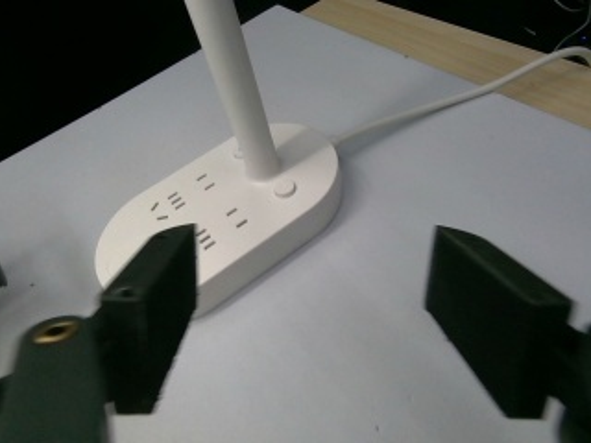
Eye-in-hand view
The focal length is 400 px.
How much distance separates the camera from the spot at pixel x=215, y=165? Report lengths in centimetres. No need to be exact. About 29 cm.
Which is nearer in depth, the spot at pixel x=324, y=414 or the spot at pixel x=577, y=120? Closer: the spot at pixel x=324, y=414
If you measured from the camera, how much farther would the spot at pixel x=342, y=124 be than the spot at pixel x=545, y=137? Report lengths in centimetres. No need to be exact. Something like 5 cm.
